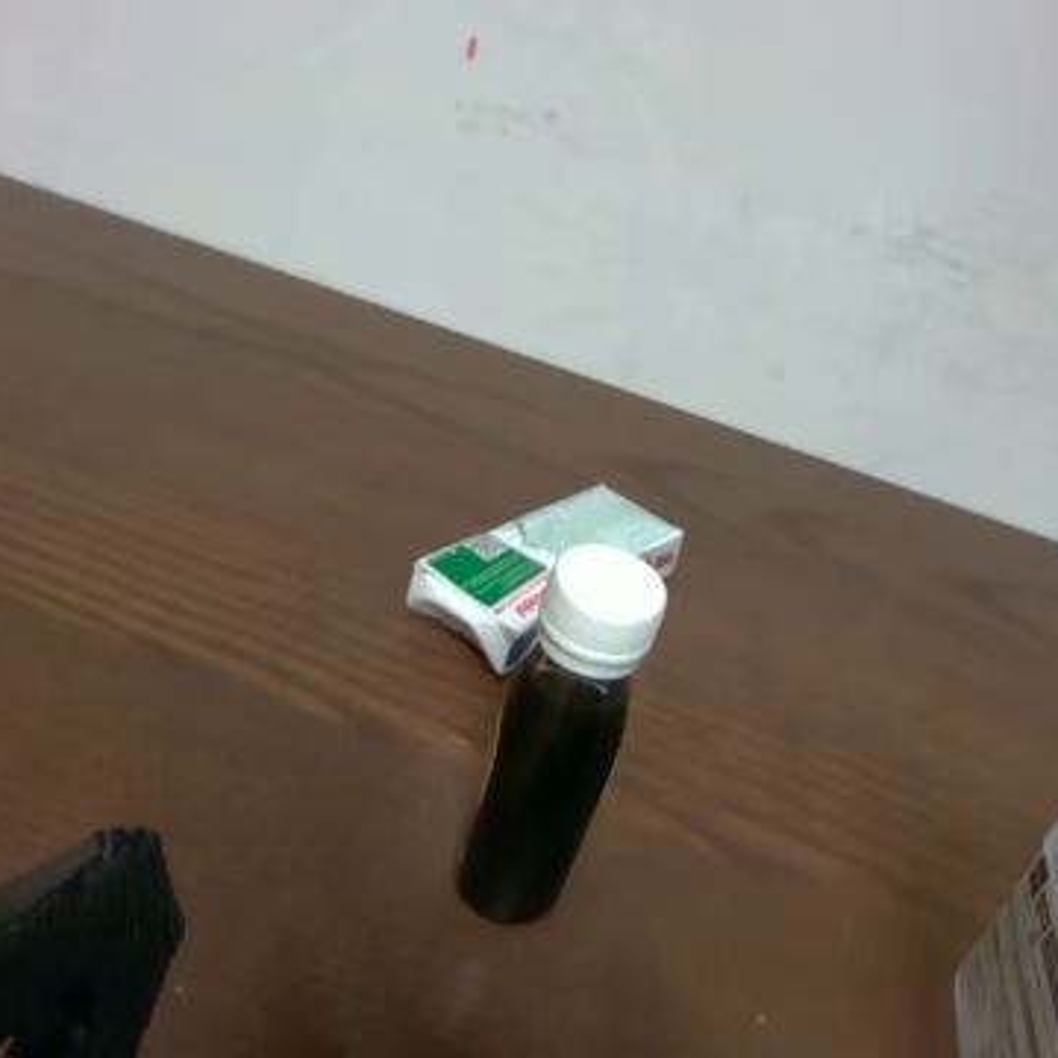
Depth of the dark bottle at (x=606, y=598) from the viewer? 0.232 m
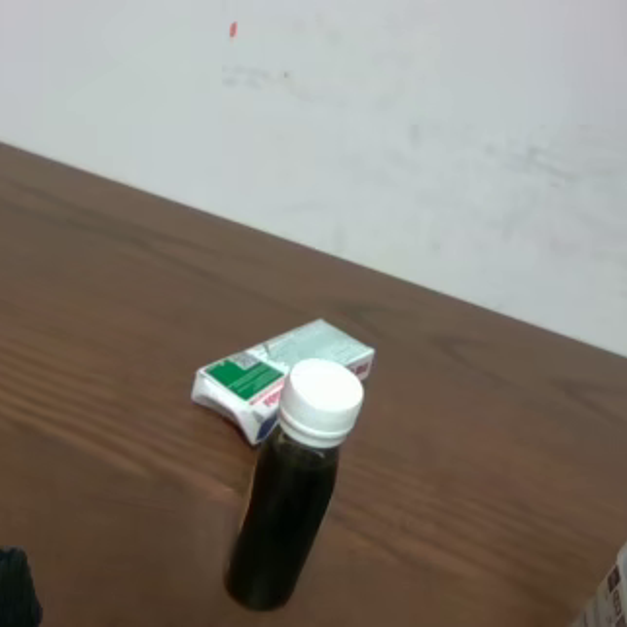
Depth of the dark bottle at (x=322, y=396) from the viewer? 0.230 m
